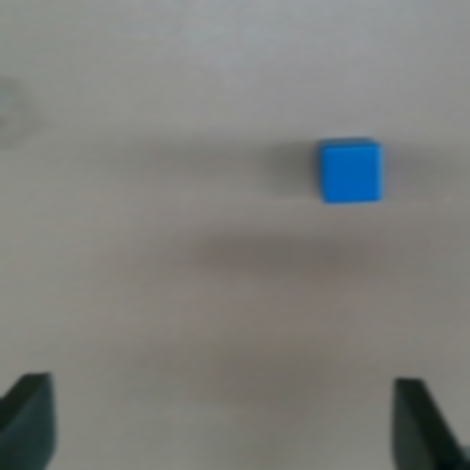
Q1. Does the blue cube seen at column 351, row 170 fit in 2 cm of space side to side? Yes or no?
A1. no

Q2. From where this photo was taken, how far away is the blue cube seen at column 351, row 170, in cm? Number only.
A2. 49.2

